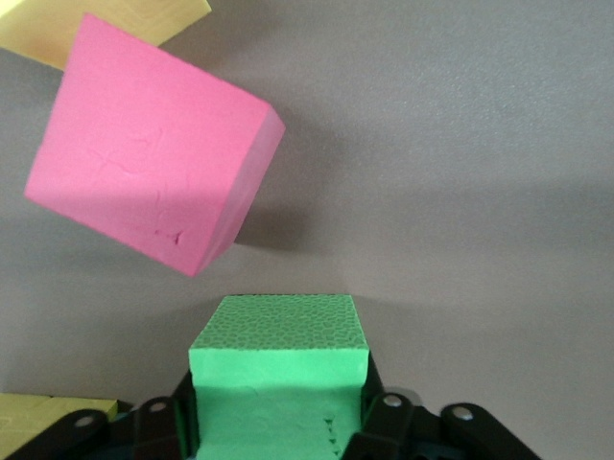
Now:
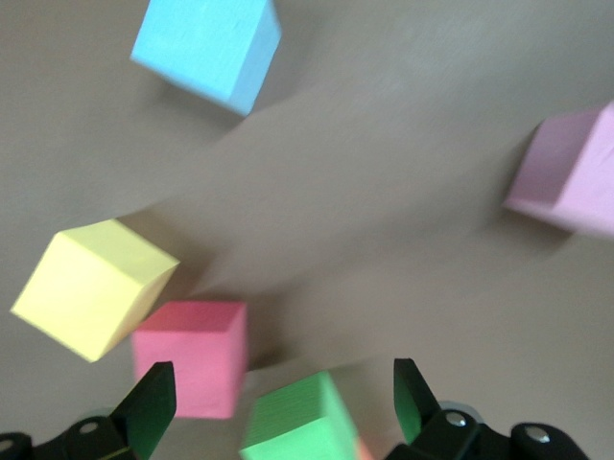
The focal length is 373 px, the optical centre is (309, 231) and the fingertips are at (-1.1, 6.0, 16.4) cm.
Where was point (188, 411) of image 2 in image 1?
[128, 233]
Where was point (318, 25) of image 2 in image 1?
out of view
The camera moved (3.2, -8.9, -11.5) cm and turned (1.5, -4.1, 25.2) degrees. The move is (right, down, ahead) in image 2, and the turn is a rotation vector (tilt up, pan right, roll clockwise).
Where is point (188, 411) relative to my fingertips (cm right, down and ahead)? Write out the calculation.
In image 1: (128, 233)
Lens distortion: small
Without the rotation = (128, 233) rotated by (-1.5, 4.1, -25.2) degrees = (178, 311)
Parallax in y = 311 - 411 = -100 px
Pixels from centre = 311 - 231 = 80 px
Depth = (focal length × move down - pixels from centre × move ahead) / parallax = (373 × (-8.9) - 80 × (-11.5)) / (-100) = (-3319.7 - (-920)) / (-100) = -2399.7 / (-100) = 24.0 cm
Right of the camera ≈ -7.9 cm
Down from the camera ≈ 11.7 cm
From the fingertips = (right, down, depth) - fingertips = (-7.9, 11.7, 24.0) - (-1.1, 6.0, 16.4) = (-6.8, 5.7, 7.6) cm
Would closing now pinch that exact spot? no
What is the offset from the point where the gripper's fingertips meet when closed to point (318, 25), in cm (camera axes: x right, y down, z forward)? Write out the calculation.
In image 1: out of view, so can't triangulate
Estimated depth ≈ 25.7 cm
Right of the camera ≈ 0.6 cm
Down from the camera ≈ -14.4 cm
From the fingertips = (right, down, depth) - fingertips = (0.6, -14.4, 25.7) - (-1.1, 6.0, 16.4) = (1.7, -20.4, 9.3) cm
Would closing now pinch that exact spot? no
